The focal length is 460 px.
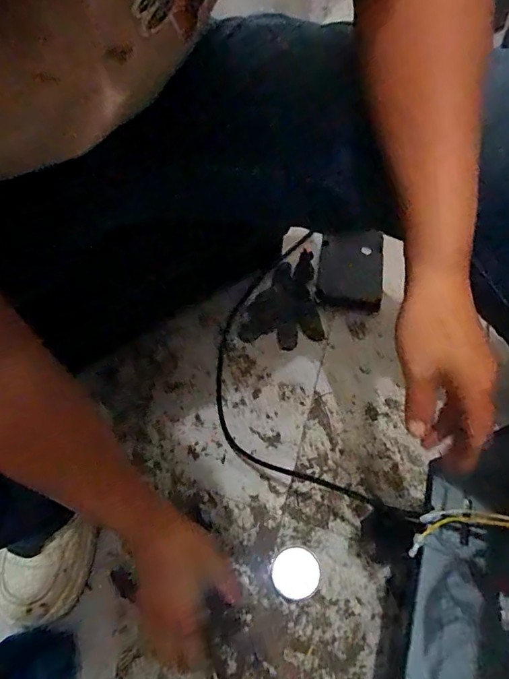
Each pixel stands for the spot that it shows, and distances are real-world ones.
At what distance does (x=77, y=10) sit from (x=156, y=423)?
0.479 metres

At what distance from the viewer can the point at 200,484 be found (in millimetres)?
578

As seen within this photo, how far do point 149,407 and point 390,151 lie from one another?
0.440 m

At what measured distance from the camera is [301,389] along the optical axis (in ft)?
2.106

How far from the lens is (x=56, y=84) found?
22.7 centimetres

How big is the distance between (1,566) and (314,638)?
0.346 m

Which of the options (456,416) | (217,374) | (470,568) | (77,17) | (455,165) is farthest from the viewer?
(217,374)

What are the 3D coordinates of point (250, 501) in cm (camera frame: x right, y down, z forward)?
(-0.5, 19.9, 56.7)

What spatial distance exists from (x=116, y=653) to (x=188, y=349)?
367 millimetres

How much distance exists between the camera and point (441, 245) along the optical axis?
29.7 cm

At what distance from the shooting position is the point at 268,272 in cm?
71.2

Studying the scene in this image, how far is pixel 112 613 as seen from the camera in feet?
1.682

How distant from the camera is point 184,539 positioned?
39.9cm

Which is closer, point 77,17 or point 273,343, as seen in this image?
point 77,17

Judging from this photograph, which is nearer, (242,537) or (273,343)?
(242,537)

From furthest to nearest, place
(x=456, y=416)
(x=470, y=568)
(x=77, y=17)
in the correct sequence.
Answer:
(x=470, y=568) > (x=456, y=416) > (x=77, y=17)

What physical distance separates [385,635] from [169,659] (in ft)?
0.803

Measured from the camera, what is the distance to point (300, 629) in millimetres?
504

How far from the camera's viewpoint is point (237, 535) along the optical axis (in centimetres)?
54.8

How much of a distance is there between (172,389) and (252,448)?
0.136 metres

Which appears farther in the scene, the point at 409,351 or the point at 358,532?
the point at 358,532

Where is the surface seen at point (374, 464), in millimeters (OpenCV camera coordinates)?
(154, 160, 589)

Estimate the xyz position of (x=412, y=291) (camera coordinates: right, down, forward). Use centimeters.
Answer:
(10.6, -3.2, 31.0)
